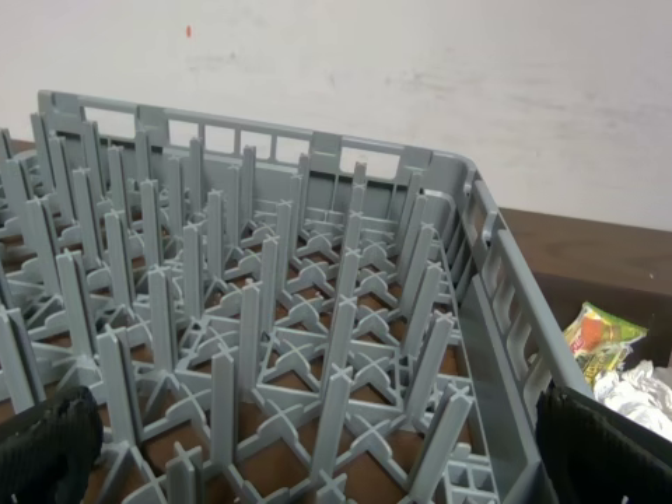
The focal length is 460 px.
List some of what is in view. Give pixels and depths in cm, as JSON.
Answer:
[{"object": "wrapper", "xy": [601, 338], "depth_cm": 39.9}]

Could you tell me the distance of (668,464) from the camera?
0.207ft

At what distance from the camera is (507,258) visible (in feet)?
1.003

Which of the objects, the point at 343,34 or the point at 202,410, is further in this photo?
the point at 343,34

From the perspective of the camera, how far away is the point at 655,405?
340 millimetres

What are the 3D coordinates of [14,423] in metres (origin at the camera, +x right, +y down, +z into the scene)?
(-0.053, 0.028, 0.072)

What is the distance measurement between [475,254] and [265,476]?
0.760ft

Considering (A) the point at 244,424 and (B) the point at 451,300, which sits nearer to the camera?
(A) the point at 244,424

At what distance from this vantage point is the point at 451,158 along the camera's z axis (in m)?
0.465

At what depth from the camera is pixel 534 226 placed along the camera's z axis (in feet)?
1.920

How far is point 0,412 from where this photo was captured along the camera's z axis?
25.0 cm

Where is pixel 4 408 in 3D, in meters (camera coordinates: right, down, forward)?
(-0.193, 0.091, 0.254)

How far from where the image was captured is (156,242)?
1.178ft

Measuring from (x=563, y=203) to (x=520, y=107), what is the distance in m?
0.155

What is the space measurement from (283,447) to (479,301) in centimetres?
17.2

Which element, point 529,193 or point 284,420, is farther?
point 529,193

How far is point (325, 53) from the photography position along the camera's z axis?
0.533 meters

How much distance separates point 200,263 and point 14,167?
0.558 feet
